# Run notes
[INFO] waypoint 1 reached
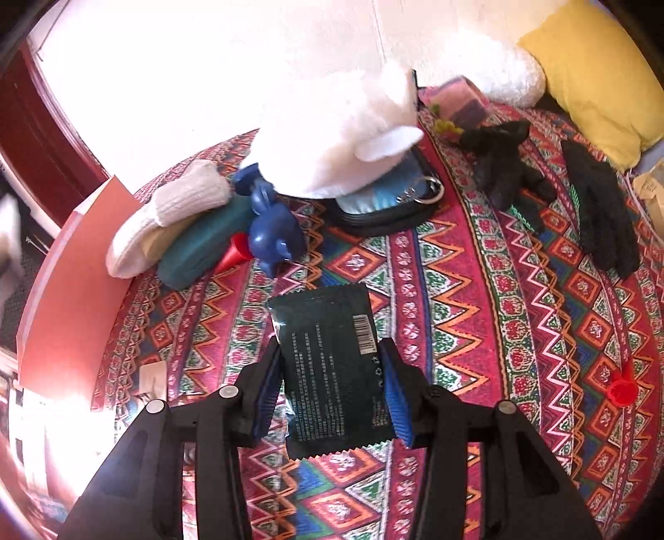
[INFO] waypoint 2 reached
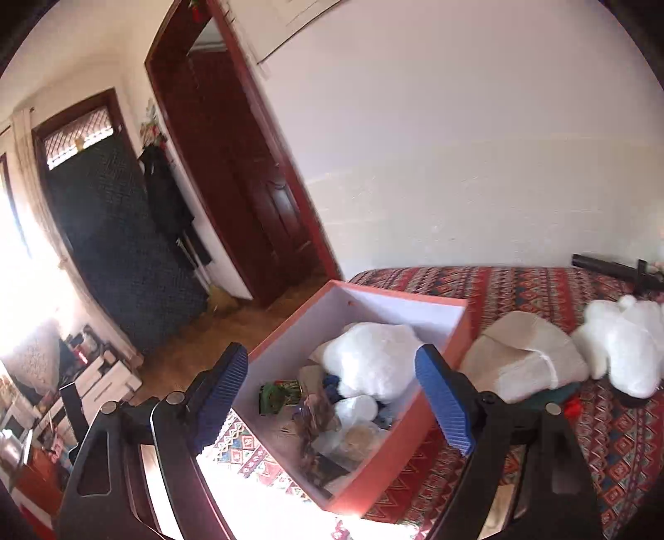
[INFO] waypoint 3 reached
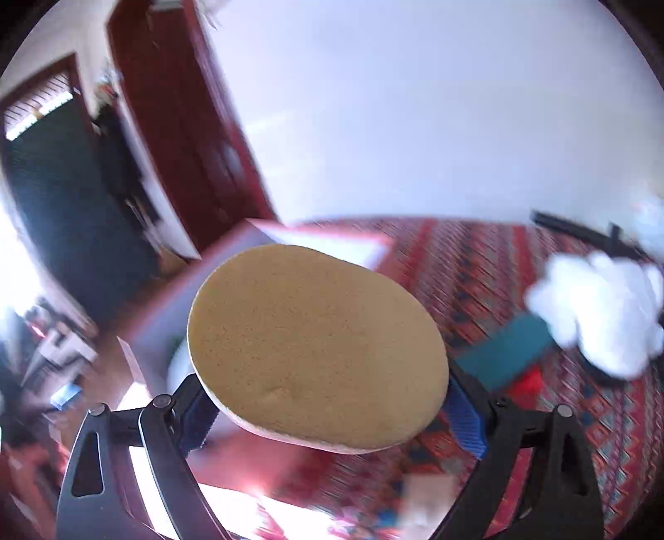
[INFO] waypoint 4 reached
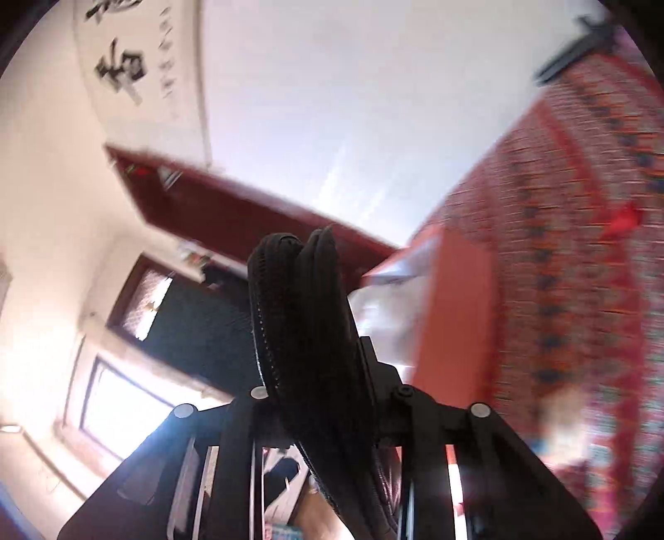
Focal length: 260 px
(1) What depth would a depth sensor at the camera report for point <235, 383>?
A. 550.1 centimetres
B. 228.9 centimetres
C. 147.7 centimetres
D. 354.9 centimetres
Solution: B.
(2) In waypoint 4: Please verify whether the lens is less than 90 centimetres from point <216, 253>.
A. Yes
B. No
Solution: B.
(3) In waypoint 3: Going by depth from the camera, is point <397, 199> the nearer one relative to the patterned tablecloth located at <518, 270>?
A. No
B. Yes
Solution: A.
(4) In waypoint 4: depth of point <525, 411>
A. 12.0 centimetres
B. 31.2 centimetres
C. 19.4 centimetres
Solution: C.
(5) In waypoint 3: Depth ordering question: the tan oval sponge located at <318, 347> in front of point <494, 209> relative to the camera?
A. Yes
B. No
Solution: A.
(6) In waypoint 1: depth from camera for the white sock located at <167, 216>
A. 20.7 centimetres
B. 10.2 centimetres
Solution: A.
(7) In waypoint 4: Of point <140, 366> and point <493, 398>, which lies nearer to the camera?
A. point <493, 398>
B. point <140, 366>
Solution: A.
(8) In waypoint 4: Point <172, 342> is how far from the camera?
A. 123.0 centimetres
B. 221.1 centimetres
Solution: B.
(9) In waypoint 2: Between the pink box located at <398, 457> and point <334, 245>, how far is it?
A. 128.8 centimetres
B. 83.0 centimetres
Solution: B.
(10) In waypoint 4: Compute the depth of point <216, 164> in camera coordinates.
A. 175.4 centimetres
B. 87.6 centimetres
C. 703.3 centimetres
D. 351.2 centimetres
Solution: B.
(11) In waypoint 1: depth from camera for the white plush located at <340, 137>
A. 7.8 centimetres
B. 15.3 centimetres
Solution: B.
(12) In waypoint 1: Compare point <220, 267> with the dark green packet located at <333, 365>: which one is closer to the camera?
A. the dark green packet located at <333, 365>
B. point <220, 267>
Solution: A.
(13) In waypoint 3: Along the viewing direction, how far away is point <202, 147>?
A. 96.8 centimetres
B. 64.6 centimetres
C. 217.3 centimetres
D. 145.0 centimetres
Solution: D.
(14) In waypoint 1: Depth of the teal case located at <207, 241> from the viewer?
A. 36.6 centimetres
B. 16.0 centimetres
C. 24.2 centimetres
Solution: C.
